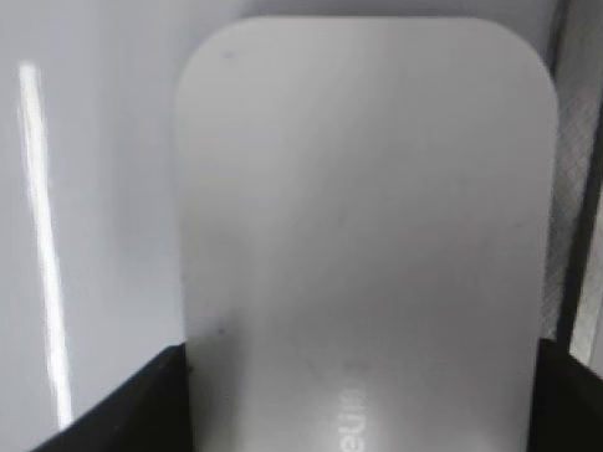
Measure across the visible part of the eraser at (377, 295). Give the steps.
Actual size ~ 6.0 cm
Opposite edges: (184, 295), (540, 295)
Size in the image = 540 - 184 = 356 px
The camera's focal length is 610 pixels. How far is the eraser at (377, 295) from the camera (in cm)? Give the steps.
Depth = focal length * actual size / size in the image = 610 * 6.0 / 356 = 10.3 cm
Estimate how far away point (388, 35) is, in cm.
9.3
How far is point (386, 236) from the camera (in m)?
0.100
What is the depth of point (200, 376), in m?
0.108
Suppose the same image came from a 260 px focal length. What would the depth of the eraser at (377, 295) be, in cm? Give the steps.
Depth = focal length * actual size / size in the image = 260 * 6.0 / 356 = 4.4 cm
